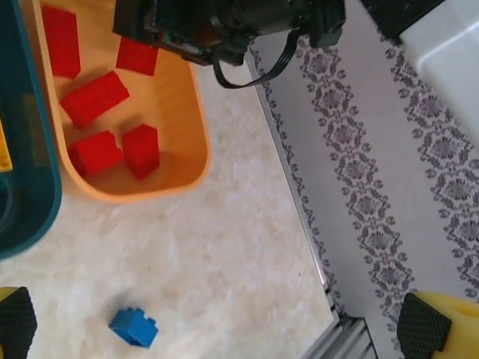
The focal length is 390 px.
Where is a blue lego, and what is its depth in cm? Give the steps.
Location: (137, 329)
Edges: (118, 313), (153, 340)
Apparent size = sqrt((153 - 118)**2 + (340 - 313)**2) = 44 px
Real size ~ 4.0 cm
Distance = focal length * real size / apparent size = 390 * 4.0 / 44 = 35.5 cm
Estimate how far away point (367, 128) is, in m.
0.591
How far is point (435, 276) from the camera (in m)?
0.570
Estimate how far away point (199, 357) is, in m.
0.422
